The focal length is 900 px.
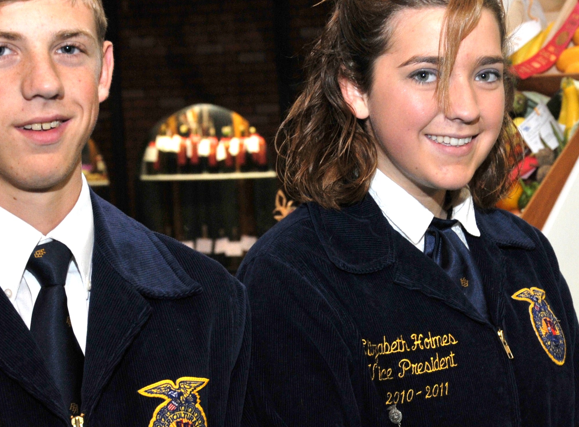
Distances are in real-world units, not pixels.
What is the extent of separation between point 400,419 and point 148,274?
436 millimetres

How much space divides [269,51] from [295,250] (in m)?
6.83

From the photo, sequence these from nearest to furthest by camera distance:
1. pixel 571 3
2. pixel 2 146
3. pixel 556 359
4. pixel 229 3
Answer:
1. pixel 2 146
2. pixel 556 359
3. pixel 571 3
4. pixel 229 3

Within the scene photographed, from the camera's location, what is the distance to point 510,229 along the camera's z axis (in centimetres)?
162

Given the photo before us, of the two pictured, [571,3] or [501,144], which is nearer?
[501,144]

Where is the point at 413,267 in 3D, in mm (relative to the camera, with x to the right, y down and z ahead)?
(200, 86, 1438)

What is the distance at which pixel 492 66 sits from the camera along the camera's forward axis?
57.6 inches

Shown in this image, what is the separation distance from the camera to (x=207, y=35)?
8.22 meters

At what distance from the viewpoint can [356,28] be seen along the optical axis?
1486 millimetres

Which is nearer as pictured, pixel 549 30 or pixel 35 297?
pixel 35 297

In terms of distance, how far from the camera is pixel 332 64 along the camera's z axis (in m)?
1.56

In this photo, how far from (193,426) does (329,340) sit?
228 mm

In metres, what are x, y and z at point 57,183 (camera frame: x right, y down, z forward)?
(-0.31, -0.04, 1.26)

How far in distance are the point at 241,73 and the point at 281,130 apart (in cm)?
656

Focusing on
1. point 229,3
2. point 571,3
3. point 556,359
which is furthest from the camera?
point 229,3

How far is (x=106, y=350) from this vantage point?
1221 millimetres

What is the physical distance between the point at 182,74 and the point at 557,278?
6995mm

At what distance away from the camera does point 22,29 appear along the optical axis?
4.05ft

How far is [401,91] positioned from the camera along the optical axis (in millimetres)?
1430

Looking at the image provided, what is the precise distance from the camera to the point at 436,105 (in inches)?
55.4

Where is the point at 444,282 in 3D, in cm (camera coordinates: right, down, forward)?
(25, 11, 144)

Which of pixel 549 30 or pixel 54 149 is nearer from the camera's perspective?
pixel 54 149

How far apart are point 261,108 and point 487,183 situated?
258 inches
